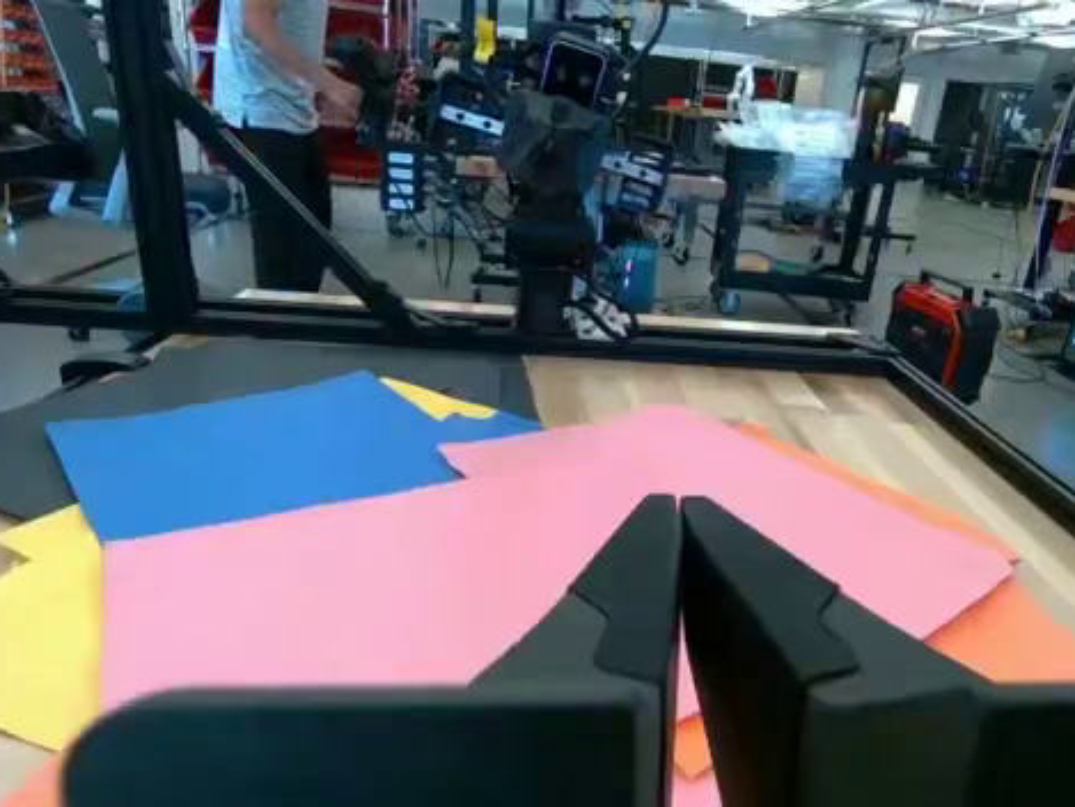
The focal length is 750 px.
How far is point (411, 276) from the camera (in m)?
3.10
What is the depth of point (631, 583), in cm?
7.5
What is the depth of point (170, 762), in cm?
3.4
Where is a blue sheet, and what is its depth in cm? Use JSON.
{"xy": [324, 443], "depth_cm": 52.5}
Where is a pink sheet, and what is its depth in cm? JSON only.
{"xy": [904, 565], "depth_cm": 44.2}
